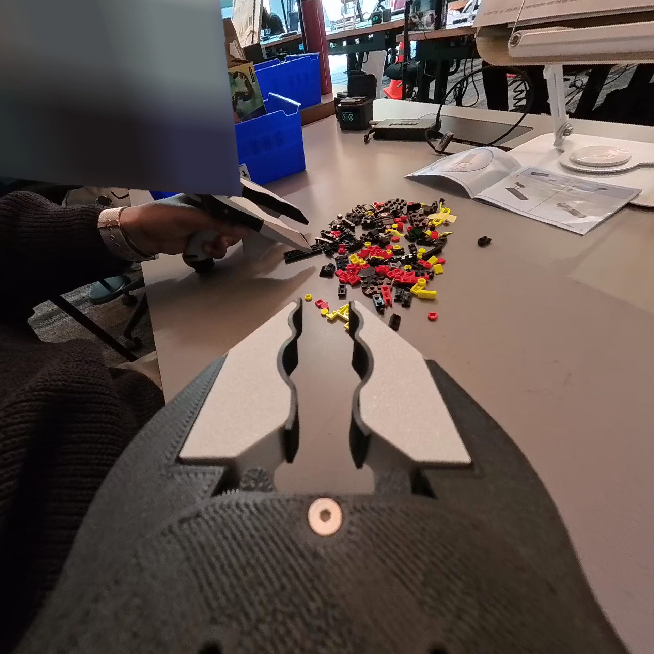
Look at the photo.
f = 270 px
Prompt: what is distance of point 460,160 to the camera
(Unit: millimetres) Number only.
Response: 408

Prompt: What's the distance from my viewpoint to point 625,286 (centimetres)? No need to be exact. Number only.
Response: 24

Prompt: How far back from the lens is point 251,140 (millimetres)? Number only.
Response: 471

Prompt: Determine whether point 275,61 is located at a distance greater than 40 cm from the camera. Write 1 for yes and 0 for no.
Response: 1

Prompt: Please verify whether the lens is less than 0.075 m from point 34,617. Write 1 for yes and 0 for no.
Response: 0

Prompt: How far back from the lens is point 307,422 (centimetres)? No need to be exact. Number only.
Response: 21

